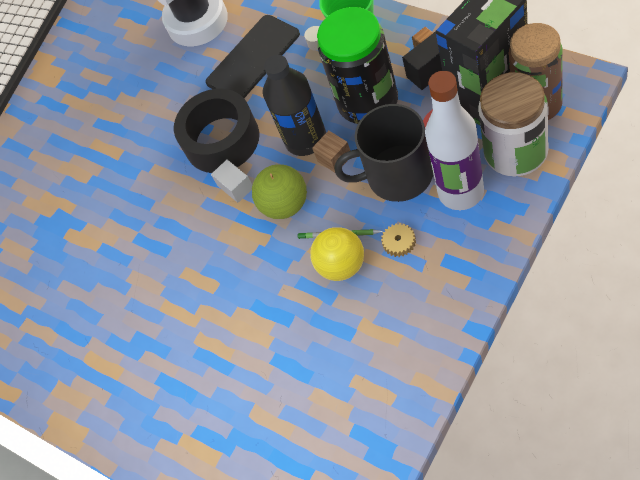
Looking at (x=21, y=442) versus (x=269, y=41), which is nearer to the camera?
(x=21, y=442)

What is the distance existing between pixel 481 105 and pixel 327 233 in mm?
243

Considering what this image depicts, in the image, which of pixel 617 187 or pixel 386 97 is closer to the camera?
pixel 386 97

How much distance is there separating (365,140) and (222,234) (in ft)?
0.758

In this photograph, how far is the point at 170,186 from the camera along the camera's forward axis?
4.464 ft

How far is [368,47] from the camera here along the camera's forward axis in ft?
3.970

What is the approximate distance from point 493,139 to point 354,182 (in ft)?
0.634

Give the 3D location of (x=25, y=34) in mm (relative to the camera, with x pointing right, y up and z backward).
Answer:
(-470, 328, -1544)

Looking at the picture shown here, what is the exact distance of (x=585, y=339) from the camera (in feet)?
6.493

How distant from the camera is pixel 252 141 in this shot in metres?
1.345

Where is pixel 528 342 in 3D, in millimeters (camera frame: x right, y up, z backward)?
(431, -212, -2002)

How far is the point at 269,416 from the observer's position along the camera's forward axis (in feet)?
3.824

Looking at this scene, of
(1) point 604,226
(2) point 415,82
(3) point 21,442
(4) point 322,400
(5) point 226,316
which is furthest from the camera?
(1) point 604,226

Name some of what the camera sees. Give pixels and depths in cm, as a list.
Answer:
- box (479, 45): 115.9 cm
- mug (388, 143): 129.8 cm

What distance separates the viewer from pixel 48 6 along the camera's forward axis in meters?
1.563

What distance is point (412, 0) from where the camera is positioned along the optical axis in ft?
8.224

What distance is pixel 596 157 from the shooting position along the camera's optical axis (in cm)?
217.3

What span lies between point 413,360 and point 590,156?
118.0 cm
